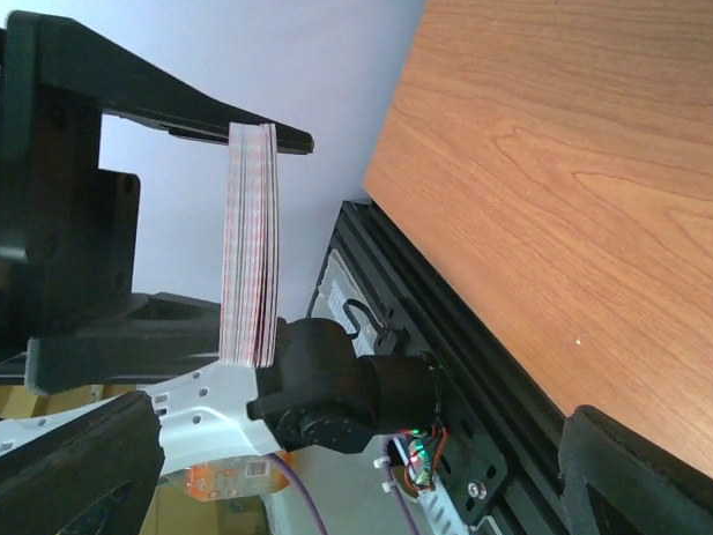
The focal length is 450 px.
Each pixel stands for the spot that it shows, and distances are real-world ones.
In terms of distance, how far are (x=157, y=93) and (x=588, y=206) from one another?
0.24 m

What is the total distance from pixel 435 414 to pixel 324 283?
1.022 feet

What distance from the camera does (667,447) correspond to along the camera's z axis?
0.21 metres

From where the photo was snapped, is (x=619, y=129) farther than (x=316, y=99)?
No

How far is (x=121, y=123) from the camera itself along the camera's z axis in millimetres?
470

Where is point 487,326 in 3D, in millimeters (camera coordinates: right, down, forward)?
(101, 45, 348)

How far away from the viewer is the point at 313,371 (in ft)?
0.98

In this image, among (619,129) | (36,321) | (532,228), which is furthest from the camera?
(532,228)

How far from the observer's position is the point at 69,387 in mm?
140

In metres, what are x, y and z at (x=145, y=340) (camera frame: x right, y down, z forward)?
(-0.068, 0.023, 0.145)

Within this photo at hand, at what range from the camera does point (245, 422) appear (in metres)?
0.29

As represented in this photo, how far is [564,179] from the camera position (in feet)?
0.93

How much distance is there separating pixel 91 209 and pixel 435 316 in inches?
11.66

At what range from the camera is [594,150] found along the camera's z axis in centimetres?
26.6

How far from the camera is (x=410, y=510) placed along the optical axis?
39.6 cm

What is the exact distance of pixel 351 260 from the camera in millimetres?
568

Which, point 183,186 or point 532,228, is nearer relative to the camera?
point 532,228

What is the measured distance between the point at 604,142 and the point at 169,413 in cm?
31.7

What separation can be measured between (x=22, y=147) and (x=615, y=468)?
0.16 meters

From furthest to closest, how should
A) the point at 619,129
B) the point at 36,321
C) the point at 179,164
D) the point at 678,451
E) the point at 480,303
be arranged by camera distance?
the point at 179,164
the point at 480,303
the point at 619,129
the point at 678,451
the point at 36,321

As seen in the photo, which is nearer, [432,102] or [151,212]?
[432,102]

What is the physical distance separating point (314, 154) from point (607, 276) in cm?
39.0

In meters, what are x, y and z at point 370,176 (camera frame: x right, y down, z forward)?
(0.017, -0.108, 0.534)
